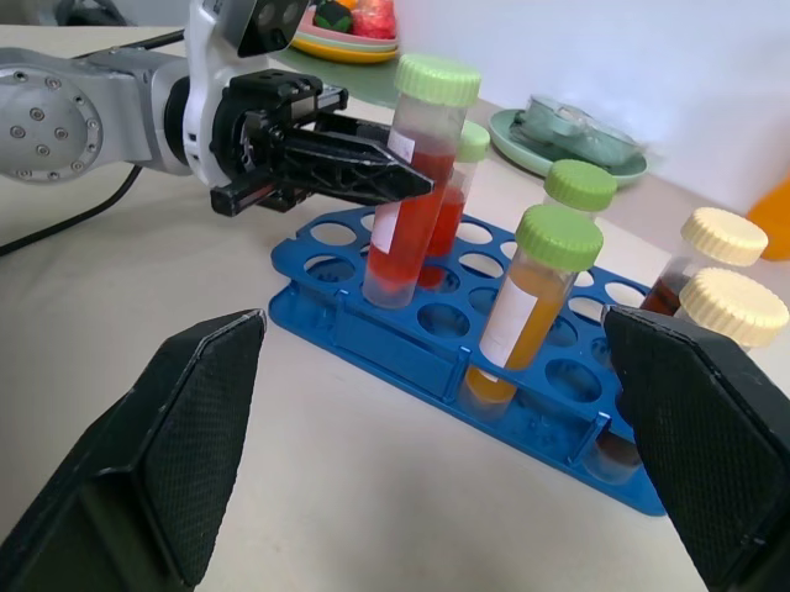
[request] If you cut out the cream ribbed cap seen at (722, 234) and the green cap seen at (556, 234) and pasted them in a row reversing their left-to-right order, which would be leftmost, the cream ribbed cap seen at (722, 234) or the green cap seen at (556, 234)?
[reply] the cream ribbed cap
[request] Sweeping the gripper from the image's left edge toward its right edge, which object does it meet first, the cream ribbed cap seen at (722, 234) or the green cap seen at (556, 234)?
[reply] the green cap
